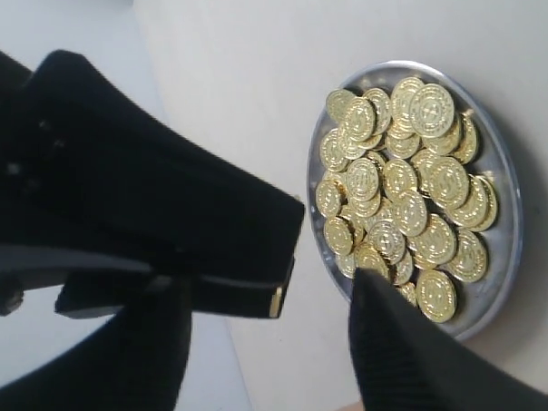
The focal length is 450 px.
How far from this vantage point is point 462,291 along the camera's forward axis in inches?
11.66

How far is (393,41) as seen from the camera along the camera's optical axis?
0.32 m

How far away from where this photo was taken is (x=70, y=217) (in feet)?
0.32

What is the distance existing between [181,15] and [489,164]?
1.865 feet

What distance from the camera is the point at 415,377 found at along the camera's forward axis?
2.97 inches

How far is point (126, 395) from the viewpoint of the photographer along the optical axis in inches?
2.80

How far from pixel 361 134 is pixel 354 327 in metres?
0.25

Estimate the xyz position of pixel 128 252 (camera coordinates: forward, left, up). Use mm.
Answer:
(104, 34, -11)

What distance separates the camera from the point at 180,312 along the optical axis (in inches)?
4.15

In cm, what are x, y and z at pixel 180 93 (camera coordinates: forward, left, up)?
(74.0, 15.8, 18.7)

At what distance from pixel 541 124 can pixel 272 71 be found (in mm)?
290

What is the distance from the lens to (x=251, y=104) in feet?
1.72

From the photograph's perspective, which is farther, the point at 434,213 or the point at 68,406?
the point at 434,213

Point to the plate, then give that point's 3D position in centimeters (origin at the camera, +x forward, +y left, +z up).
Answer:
(513, 210), at (25.0, -13.1, -0.3)

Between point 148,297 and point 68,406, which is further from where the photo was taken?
point 148,297

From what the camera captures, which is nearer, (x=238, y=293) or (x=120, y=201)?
(x=120, y=201)

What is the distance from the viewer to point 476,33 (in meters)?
0.26

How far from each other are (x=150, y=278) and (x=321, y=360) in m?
0.39
